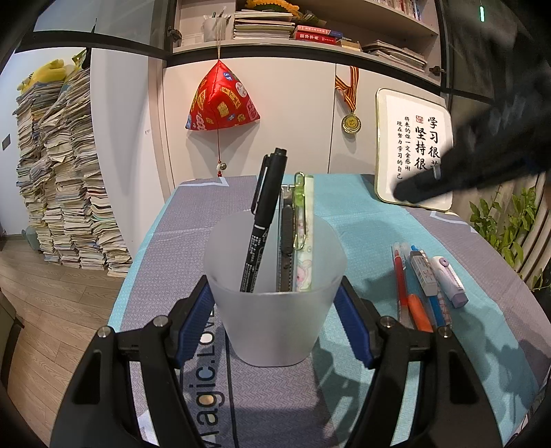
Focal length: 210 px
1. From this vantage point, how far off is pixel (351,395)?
10.6 cm.
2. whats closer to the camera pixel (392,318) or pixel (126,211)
Pixel (392,318), I think.
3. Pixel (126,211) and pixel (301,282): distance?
Approximately 71.9 cm.
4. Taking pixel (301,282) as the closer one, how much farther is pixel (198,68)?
32.8 cm behind.
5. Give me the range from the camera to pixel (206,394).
Approximately 10.6 cm.
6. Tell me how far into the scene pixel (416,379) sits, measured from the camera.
10.5 cm or so.
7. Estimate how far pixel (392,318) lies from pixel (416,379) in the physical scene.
I'd say 10.8 cm.
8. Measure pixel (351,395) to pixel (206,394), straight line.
Roughly 10.2 cm.
